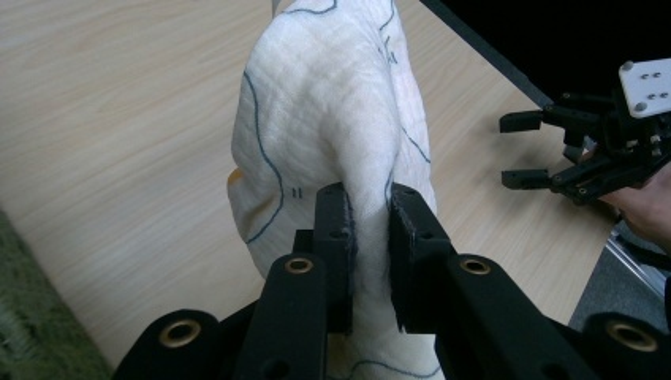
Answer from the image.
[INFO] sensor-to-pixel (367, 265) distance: 9.4 cm
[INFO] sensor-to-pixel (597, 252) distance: 36.2 cm
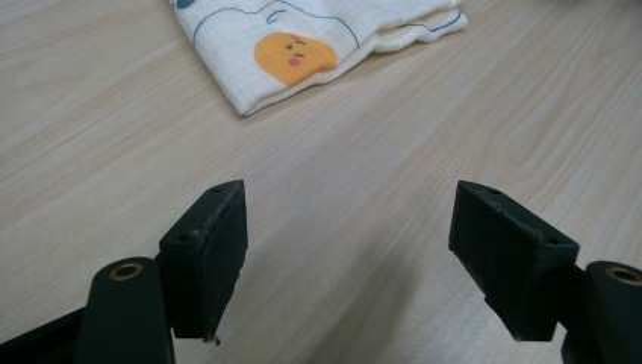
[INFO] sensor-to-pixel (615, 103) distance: 16.9 cm
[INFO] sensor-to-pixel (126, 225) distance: 11.7 cm
